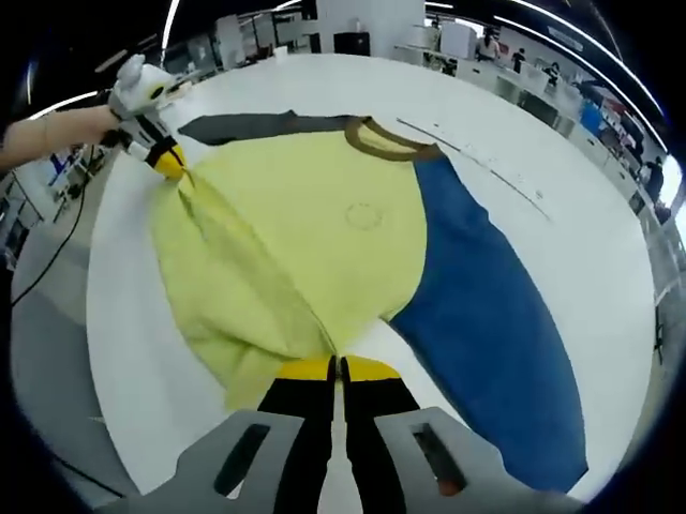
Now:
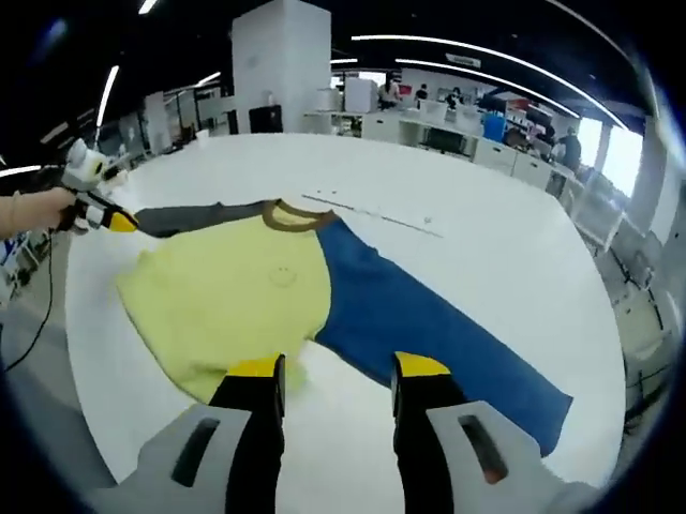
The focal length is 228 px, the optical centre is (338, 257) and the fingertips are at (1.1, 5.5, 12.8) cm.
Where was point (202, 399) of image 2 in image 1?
[215, 372]
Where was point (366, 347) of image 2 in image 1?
[446, 346]
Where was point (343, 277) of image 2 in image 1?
[443, 235]
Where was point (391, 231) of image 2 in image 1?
[501, 193]
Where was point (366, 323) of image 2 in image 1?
[461, 313]
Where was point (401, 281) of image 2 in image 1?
[508, 262]
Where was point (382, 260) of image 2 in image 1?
[491, 228]
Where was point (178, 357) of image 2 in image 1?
[195, 310]
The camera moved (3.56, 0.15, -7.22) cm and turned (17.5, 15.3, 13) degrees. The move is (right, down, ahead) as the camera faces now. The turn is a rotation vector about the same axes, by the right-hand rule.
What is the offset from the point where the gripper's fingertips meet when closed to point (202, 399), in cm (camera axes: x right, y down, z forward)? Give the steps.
In image 1: (215, 372)
Lens distortion: too large to triangulate
Depth by eye ≈ 15.4 cm
Right of the camera ≈ -12.9 cm
Down from the camera ≈ 13.5 cm
Offset = (right, down, depth) - fingertips = (-12.9, 13.5, 15.4) - (1.1, 5.5, 12.8) = (-14.0, 8.0, 2.6) cm
Between the fingers? no
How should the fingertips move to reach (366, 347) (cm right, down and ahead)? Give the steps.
In image 1: (446, 346)
Lens distortion: too large to triangulate
Depth by eye ≈ 20.6 cm
Right of the camera ≈ 2.7 cm
Down from the camera ≈ 8.7 cm
Offset = (right, down, depth) - fingertips = (2.7, 8.7, 20.6) - (1.1, 5.5, 12.8) = (1.6, 3.2, 7.8) cm
Between the fingers? no
